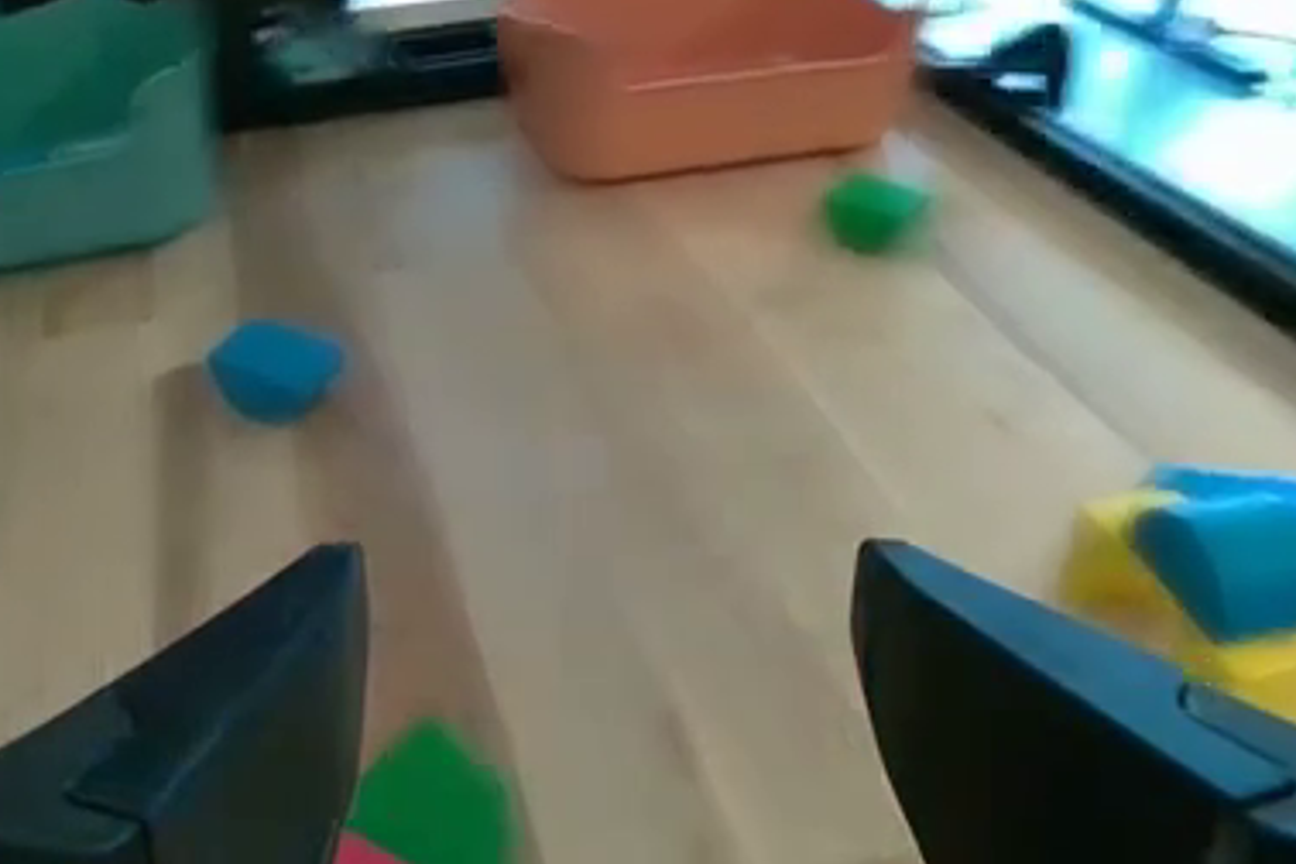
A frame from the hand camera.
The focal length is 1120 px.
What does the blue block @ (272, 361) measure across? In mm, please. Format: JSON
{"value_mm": 38}
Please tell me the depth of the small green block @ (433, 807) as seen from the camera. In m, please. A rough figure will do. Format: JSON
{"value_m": 0.24}
